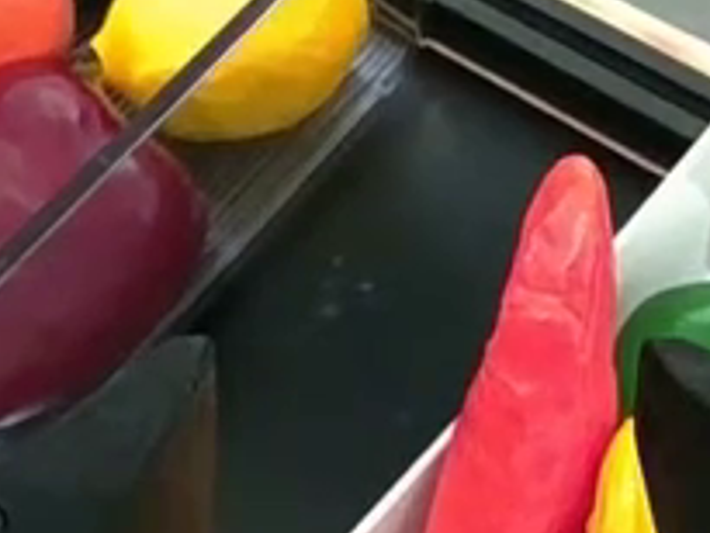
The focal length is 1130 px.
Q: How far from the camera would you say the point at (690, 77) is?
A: 29.5 centimetres
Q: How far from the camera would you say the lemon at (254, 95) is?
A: 28.1 centimetres
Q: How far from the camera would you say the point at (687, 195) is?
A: 21.0 centimetres
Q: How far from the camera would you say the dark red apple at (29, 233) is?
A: 18.7 centimetres
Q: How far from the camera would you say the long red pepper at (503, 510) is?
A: 17.4 centimetres
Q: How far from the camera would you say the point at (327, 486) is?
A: 27.0 centimetres
